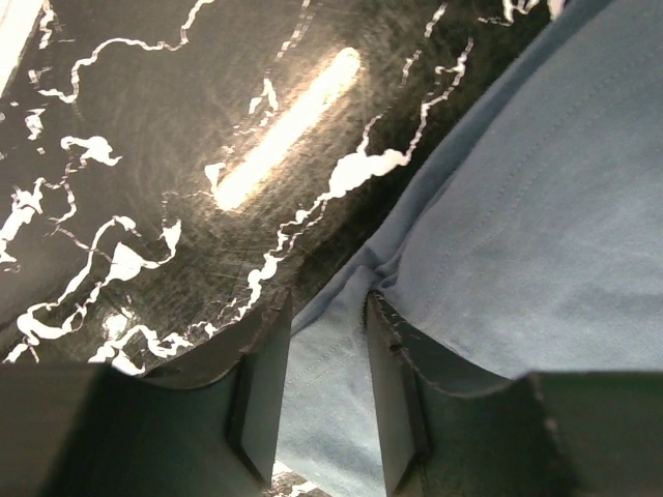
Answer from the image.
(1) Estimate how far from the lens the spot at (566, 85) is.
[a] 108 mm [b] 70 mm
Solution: [a]
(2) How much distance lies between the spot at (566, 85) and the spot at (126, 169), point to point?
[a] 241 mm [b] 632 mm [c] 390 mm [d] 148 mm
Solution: [d]
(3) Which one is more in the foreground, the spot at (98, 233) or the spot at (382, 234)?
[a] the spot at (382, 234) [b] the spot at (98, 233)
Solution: [a]
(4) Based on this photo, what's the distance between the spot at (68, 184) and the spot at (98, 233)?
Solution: 22 mm.
